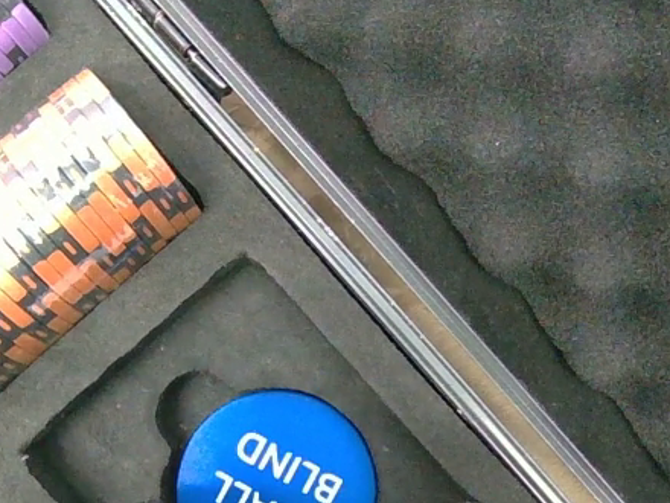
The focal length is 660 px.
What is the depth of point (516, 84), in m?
0.127
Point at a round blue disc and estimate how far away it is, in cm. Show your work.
Position in the image: (277, 486)
Endpoints: (177, 490), (376, 490)
Apparent size = 376 - 177 = 199 px
True size ~ 4.7 cm
Depth = focal length * true size / apparent size = 660 * 4.7 / 199 = 15.6 cm
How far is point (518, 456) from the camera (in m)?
0.144
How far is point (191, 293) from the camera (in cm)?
14.4
